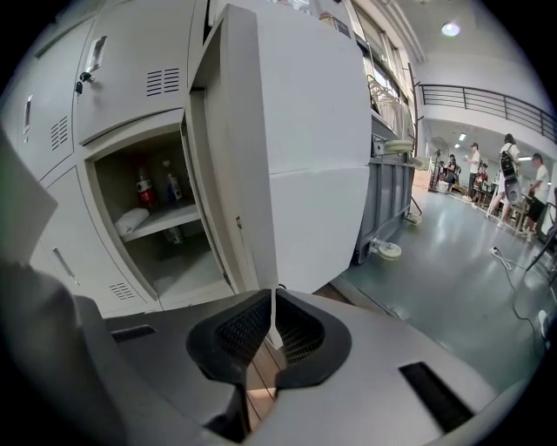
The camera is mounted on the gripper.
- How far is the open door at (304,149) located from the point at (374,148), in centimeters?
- 43.4 cm
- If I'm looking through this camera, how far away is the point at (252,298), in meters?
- 0.088 m
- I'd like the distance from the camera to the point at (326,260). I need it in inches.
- 18.4 in
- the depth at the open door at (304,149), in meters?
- 0.283 m
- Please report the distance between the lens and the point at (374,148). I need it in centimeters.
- 45.7 cm
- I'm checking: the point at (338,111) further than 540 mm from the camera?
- nope
